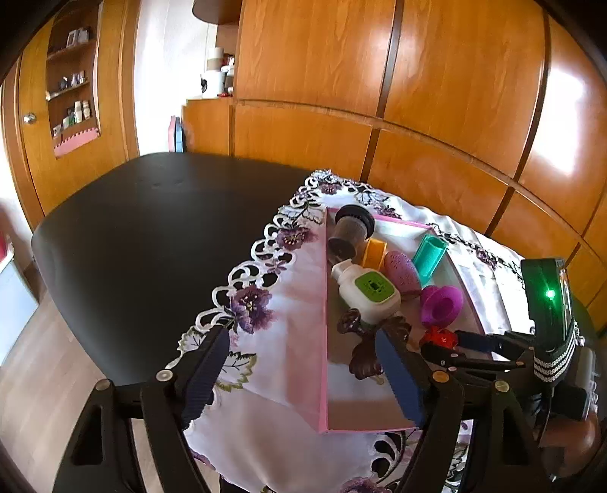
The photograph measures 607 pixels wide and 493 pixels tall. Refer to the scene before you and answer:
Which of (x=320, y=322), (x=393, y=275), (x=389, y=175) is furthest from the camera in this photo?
(x=389, y=175)

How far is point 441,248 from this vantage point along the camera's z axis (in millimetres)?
257

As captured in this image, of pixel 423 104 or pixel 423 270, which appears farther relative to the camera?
pixel 423 104

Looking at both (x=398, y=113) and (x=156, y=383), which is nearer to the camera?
(x=156, y=383)

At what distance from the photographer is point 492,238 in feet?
1.594

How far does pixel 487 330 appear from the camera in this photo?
0.240 metres

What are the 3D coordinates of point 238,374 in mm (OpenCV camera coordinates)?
(-55, 95, 183)

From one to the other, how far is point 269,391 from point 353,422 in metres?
0.076

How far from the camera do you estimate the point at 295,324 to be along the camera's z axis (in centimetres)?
22.9

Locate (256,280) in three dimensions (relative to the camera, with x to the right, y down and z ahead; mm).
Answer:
(-52, 18, 267)

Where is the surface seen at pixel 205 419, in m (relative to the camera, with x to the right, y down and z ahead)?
(-0.080, 0.128, 0.150)

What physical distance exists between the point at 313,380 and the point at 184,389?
0.146 meters

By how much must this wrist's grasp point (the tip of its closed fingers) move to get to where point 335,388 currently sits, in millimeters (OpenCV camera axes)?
(29, 72, 51)

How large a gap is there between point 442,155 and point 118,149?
192.1 centimetres

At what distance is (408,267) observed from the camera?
264 mm

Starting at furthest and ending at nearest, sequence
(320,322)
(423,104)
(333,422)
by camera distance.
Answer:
(423,104) > (320,322) > (333,422)

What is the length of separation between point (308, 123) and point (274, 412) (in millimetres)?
572

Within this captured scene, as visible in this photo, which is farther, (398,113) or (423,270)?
(398,113)

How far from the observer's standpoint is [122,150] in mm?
1193

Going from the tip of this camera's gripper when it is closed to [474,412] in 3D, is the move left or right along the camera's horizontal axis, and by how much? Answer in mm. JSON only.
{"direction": "right", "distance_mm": 62}

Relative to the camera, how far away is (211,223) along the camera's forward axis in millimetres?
344

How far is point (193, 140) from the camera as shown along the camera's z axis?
653 mm

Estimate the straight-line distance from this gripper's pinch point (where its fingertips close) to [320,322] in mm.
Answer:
107

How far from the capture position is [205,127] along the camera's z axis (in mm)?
593

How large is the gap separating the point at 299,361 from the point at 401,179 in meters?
0.489

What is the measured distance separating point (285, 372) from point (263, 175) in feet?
1.421

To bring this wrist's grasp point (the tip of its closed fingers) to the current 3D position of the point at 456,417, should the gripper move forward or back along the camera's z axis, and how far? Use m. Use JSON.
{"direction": "back", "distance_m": 0.083}
